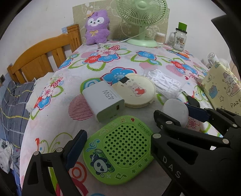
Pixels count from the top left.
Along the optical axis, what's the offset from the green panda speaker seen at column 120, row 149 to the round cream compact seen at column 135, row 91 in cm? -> 5.9 centimetres
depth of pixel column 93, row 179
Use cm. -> 8.4 centimetres
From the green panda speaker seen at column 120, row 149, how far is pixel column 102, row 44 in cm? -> 46.3 centimetres
